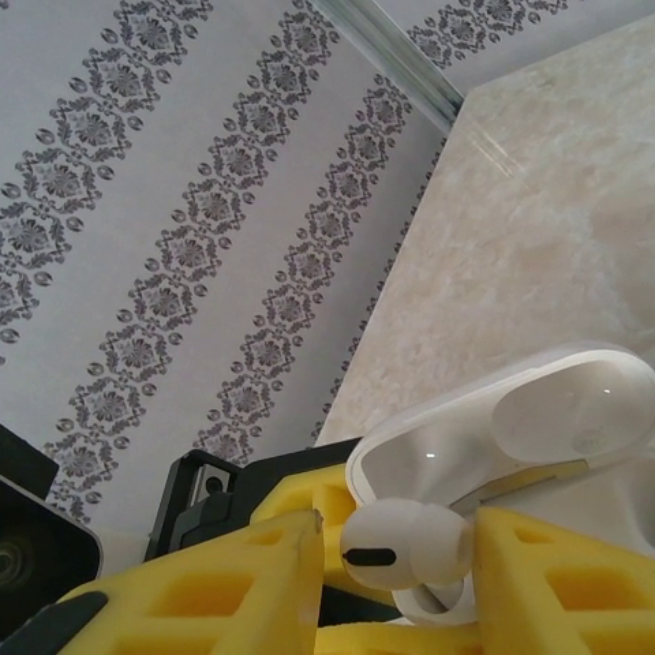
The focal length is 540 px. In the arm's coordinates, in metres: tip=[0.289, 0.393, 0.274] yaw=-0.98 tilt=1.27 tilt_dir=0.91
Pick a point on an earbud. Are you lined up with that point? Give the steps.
Earbud: pixel (399, 545)
Spot straight below the gripper: (401, 536)
Gap right in the picture ≈ 0.004 m
Gap up in the picture ≈ -0.004 m
Picture right, in the arm's axes = (cos(yaw), sin(yaw)) = (cos(-0.98), sin(-0.98)) = (0.557, -0.830)
Picture up, in the arm's axes = (-sin(yaw), cos(yaw)) = (0.830, 0.557)
Move = gap right · picture right + gap up · picture up = 0.004 · (0.557, -0.830) + (-0.004) · (0.830, 0.557) = (-0.001, -0.006) m
Target = tip + move = (0.289, 0.393) + (-0.001, -0.006) = (0.288, 0.387) m
Distance to move = √((-0.001)² + (-0.006)²) = 0.006 m
Lined up (within 0.02 m)? 0.006 < 0.02, so yes
